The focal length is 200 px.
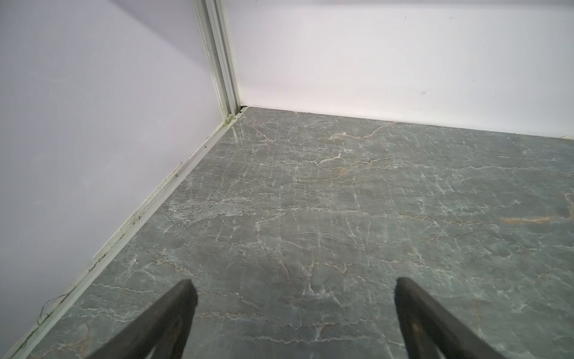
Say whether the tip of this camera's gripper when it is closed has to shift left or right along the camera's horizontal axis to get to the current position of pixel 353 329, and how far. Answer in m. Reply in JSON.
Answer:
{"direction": "right", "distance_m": 0.051}

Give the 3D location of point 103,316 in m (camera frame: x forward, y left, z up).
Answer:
(0.177, 0.165, -0.115)

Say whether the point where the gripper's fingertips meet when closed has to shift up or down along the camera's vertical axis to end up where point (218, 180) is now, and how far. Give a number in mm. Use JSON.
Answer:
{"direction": "up", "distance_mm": 46}

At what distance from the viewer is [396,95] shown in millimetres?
389

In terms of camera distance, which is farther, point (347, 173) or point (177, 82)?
point (177, 82)

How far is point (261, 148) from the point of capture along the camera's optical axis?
342 mm

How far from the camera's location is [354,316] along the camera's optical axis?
16.9 cm

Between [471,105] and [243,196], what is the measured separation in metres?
0.429

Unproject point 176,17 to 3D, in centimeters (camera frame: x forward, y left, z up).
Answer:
(32.2, 18.2, 23.7)

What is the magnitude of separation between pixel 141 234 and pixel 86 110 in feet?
0.465

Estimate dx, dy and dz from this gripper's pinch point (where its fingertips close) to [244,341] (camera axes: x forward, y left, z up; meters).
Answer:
(0.066, 0.036, -0.072)

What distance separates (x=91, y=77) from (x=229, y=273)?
0.831 ft

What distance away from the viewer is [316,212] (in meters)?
0.246

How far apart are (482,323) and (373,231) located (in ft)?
0.338

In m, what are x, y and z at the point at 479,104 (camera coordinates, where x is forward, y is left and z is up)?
(0.361, -0.340, 0.121)

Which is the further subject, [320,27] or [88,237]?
[320,27]

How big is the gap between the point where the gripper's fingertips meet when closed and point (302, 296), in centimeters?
10.1

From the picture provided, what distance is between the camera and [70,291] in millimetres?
207

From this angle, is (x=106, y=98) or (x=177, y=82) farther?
(x=177, y=82)

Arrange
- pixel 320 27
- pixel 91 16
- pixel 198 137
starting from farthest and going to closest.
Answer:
1. pixel 198 137
2. pixel 320 27
3. pixel 91 16

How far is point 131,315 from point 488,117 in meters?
0.579

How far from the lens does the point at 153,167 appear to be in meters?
0.313

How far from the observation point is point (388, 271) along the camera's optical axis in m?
0.193

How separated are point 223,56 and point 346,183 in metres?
0.348

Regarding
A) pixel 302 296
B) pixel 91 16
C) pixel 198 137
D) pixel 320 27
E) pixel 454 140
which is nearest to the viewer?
pixel 302 296

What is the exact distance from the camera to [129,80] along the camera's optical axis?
0.868ft

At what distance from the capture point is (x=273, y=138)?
1.189ft
